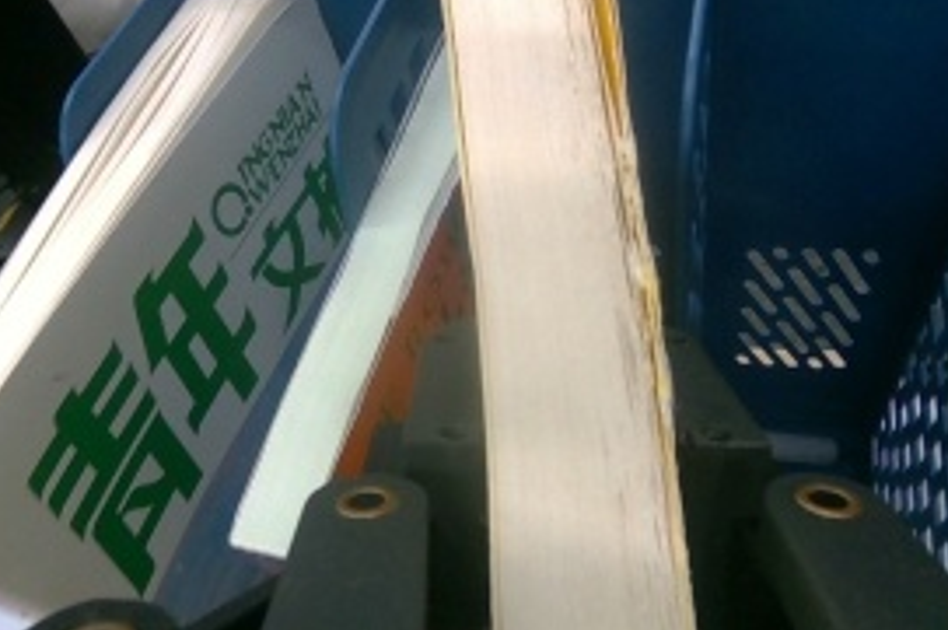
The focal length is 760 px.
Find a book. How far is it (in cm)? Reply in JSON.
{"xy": [26, 505], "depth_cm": 17.0}
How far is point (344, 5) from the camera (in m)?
0.25
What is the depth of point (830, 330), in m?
0.33
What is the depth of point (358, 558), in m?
0.07
